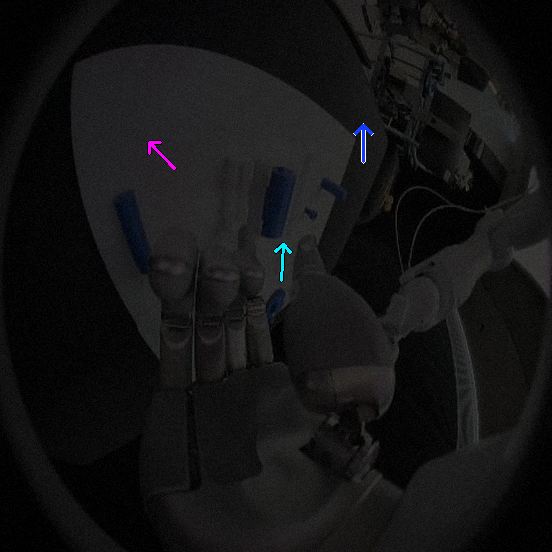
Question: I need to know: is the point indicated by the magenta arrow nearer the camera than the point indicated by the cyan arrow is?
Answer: Yep.

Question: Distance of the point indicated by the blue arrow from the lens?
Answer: Somewhere near 23.3 cm.

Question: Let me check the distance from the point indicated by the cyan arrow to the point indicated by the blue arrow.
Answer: Approximately 27.8 cm.

